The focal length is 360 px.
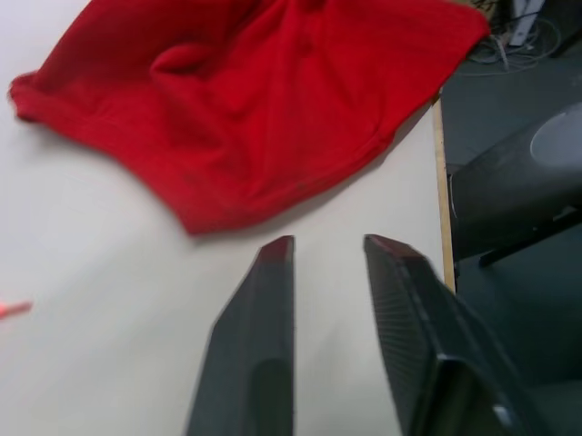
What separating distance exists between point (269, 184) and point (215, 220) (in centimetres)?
3.3

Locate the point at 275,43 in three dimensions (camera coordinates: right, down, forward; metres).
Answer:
(-0.011, -0.116, 0.237)

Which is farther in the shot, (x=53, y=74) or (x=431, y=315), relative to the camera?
(x=53, y=74)

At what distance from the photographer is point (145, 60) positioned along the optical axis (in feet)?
0.690

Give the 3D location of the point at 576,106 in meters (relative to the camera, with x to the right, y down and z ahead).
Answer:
(0.234, -0.091, 0.290)

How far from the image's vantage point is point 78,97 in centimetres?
20.5

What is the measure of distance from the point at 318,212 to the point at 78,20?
160 mm

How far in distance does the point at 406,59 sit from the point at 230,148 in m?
0.137

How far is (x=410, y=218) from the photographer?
187mm

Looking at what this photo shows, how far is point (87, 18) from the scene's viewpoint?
7.18 inches

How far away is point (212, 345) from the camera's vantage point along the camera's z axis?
0.202ft

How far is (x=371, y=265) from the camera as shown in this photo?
0.091m

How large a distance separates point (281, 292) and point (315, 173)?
129mm

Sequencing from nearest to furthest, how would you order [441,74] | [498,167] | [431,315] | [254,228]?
[431,315]
[254,228]
[441,74]
[498,167]

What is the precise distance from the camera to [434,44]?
0.238 meters

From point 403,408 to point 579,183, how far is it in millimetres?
301

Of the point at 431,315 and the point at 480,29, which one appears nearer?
the point at 431,315

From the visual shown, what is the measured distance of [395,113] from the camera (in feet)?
0.701

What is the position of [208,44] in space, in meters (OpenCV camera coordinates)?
(-0.052, -0.110, 0.224)

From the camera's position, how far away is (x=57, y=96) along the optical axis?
204mm

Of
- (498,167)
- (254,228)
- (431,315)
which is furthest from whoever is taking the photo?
(498,167)

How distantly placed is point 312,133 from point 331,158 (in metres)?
0.021

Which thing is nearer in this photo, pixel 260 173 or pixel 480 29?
pixel 260 173
